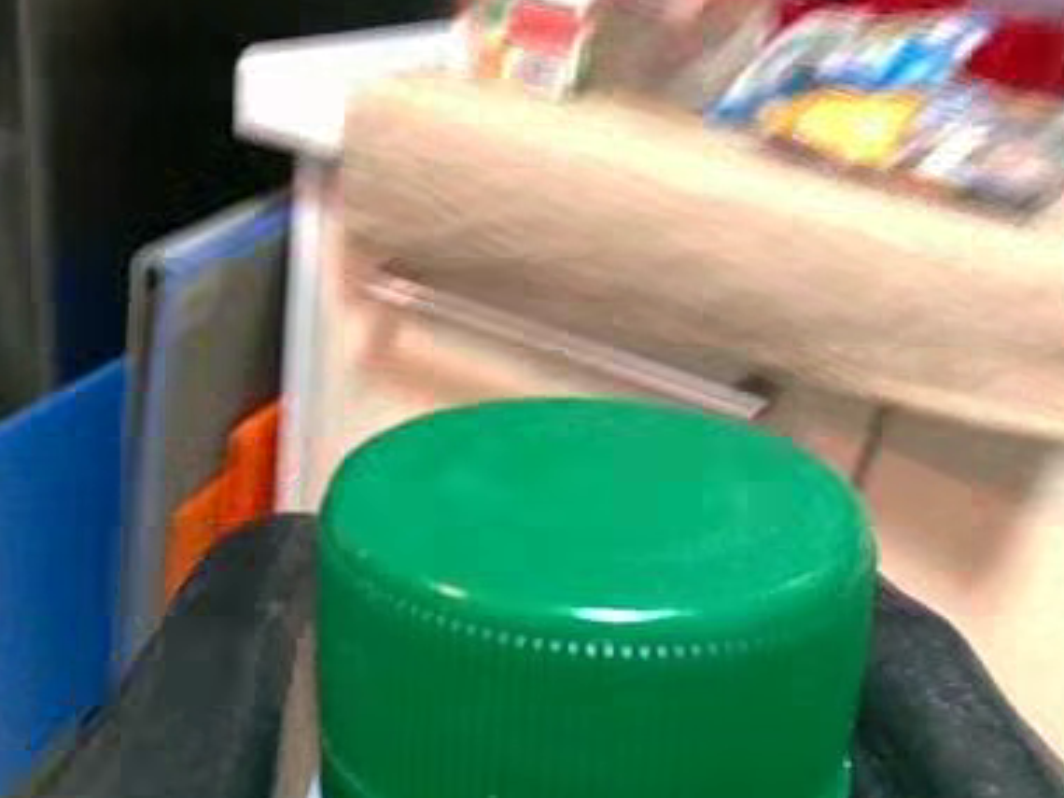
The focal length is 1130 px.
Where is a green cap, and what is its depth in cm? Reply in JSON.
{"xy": [592, 634], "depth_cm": 5.4}
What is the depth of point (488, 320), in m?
0.517
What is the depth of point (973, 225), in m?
0.413
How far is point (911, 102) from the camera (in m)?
0.474
